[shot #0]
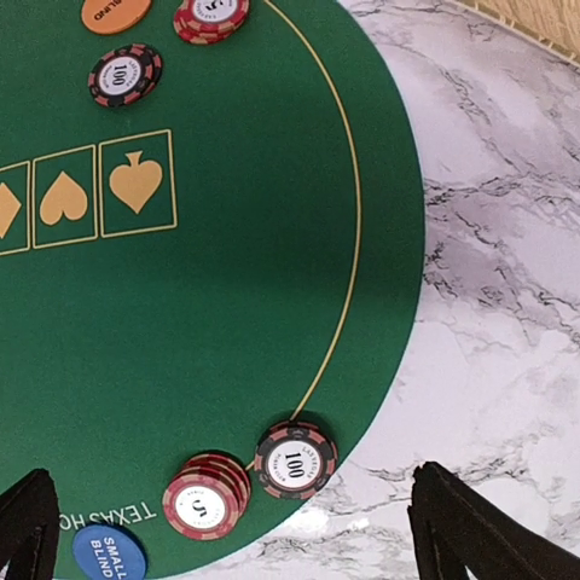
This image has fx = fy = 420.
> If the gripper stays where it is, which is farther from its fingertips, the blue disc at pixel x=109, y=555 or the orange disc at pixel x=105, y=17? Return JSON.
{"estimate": "orange disc"}
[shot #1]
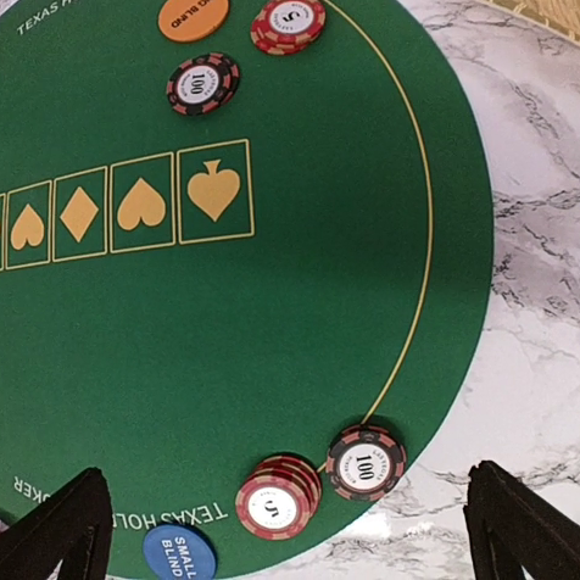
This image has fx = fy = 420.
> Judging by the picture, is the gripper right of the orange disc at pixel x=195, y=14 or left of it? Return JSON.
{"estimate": "right"}
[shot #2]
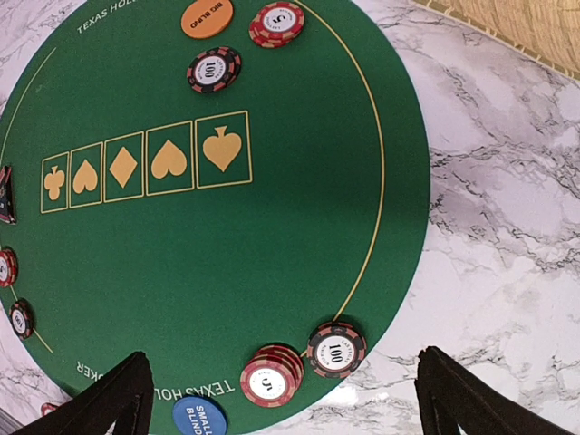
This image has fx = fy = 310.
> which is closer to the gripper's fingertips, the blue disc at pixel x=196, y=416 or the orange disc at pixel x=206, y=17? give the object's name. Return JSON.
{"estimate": "blue disc"}
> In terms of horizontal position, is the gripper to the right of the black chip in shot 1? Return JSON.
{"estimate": false}
